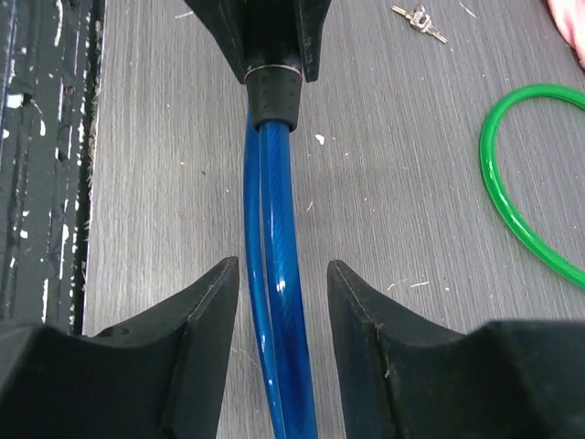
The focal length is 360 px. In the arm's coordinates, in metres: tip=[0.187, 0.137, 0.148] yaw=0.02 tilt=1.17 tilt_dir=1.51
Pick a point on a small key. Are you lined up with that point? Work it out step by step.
Small key: at (419, 18)
Where the gripper would land if lowered straight down: (282, 266)
Error right in the image: about 0.166 m
Error up in the image: about 0.288 m
Image right, in the arm's axes = (cos(yaw), sin(yaw)) = (cos(0.02), sin(0.02)) = (1.000, 0.020)
Image up, in the arm's axes = (-sin(yaw), cos(yaw)) = (-0.020, 1.000)
Move = error right * image right + error up * image up = 0.166 * (1.000, 0.020) + 0.288 * (-0.020, 1.000) = (0.160, 0.291) m
Goal = tip + move = (0.187, 0.137) + (0.160, 0.291) = (0.347, 0.428) m
Distance to move = sqrt(0.160^2 + 0.291^2) = 0.332 m
Lined up (within 0.02 m)? 0.332 >= 0.02, so no
